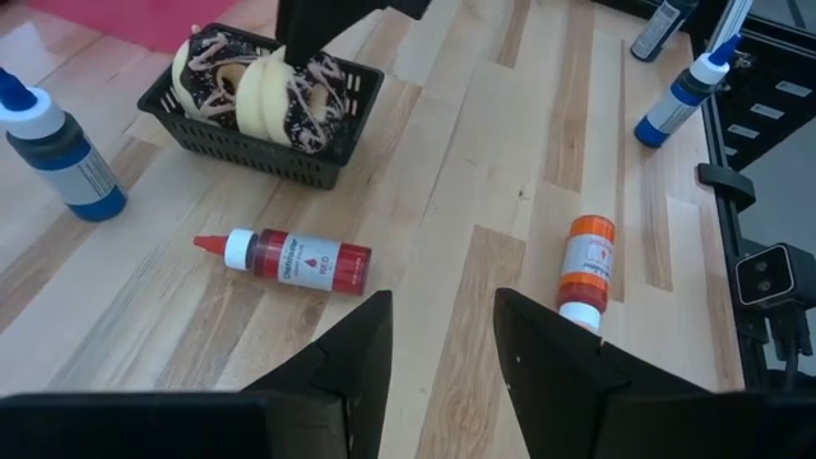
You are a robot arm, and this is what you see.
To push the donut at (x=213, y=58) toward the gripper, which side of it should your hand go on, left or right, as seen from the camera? Left.
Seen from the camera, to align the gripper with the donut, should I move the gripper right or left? Left.
